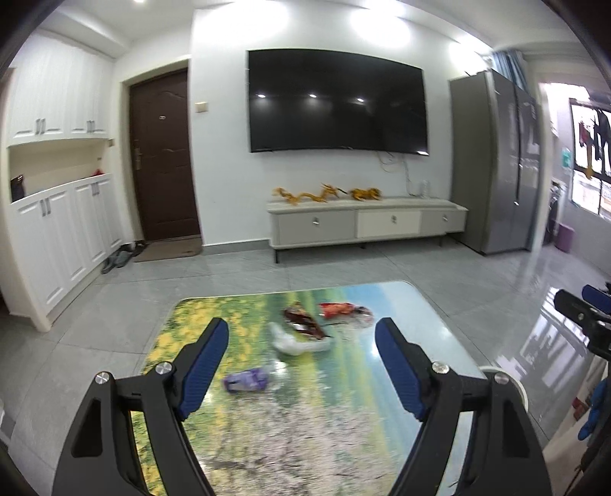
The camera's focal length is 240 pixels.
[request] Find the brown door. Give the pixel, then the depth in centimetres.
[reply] (x=164, y=157), 203.6 cm
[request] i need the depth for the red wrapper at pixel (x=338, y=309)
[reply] around 44.7 cm
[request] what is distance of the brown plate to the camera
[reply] not found
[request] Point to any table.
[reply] (x=344, y=439)
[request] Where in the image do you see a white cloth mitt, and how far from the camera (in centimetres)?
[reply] no white cloth mitt in view
